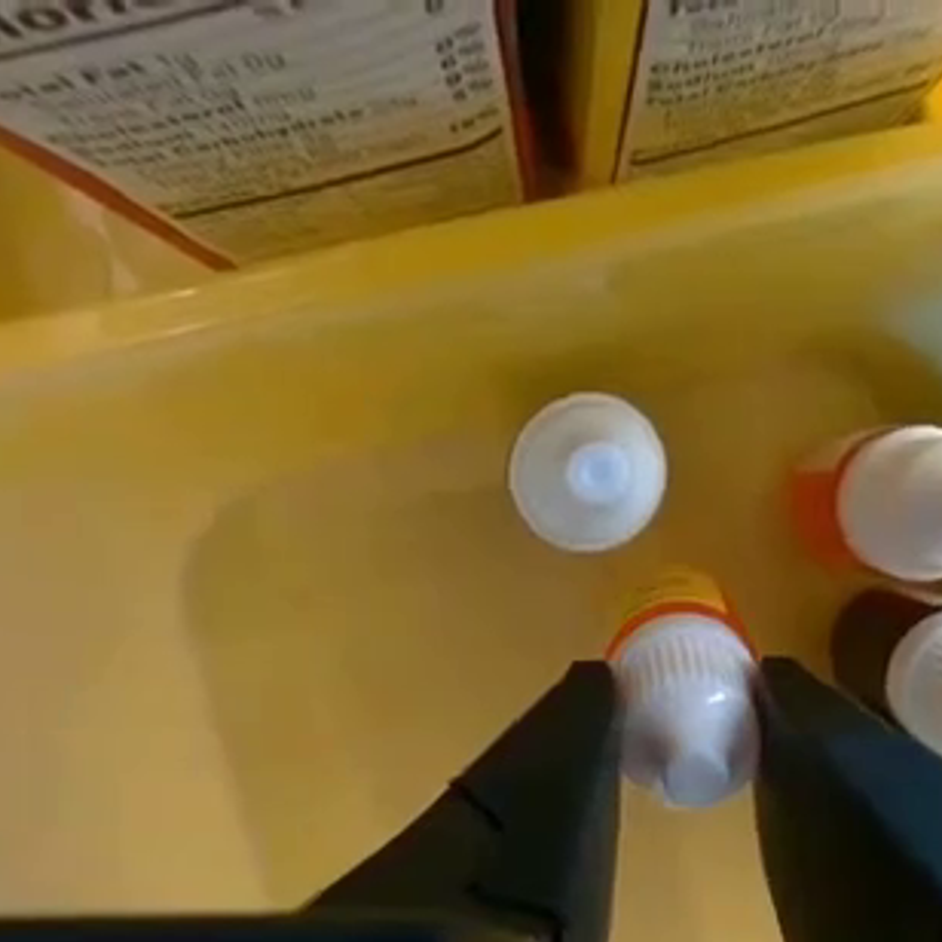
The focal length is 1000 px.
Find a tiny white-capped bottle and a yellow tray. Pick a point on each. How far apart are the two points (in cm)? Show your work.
Tiny white-capped bottle: at (585, 469), depth ≈ 10.2 cm
Yellow tray: at (157, 607), depth ≈ 14.2 cm
Offset across the image ≈ 6.5 cm
Depth offset = 14.2 − 10.2 = 4.0 cm
Distance = √(offset across the image² + depth offset²) = √(6.5² + 4.0²) = 7.6 cm
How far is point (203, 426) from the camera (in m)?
0.103
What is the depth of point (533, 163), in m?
0.104
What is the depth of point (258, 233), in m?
0.102
